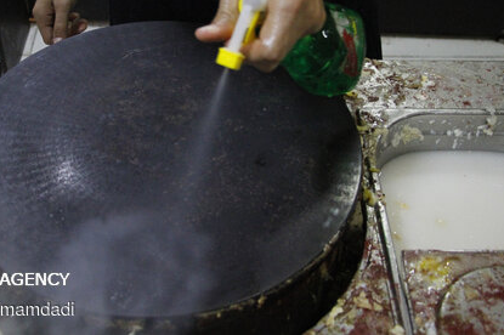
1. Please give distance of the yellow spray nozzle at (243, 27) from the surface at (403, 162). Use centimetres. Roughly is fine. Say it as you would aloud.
Forty-six centimetres.
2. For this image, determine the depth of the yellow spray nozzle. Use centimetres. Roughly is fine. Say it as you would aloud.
Ninety-seven centimetres.
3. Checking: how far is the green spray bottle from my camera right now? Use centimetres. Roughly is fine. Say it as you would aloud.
One hundred fourteen centimetres.
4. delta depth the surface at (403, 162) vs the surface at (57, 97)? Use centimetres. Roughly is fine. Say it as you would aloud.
Seventeen centimetres.
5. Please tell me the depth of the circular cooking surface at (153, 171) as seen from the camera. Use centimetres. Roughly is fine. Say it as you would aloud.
One hundred six centimetres.
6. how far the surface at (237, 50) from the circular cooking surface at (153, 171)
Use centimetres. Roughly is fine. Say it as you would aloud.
Nineteen centimetres.
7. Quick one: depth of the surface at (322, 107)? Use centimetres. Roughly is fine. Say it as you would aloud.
One hundred sixteen centimetres.
